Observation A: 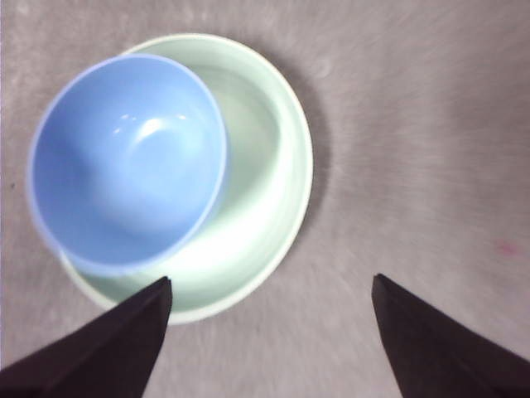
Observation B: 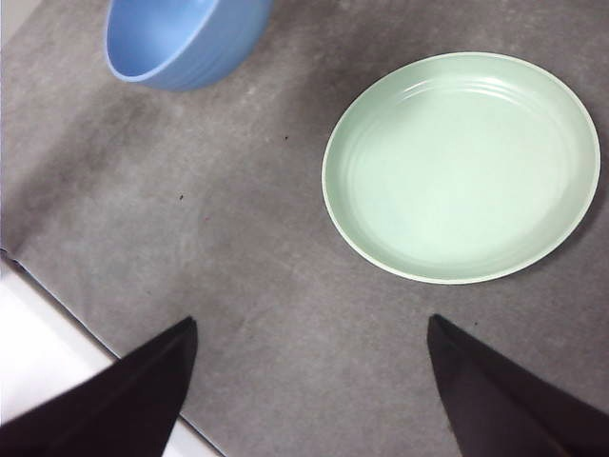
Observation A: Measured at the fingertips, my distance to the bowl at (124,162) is 21.3 centimeters.
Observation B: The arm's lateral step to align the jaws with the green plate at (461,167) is 11.9 centimeters right.
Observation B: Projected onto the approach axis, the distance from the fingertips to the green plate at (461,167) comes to 23.4 centimeters.
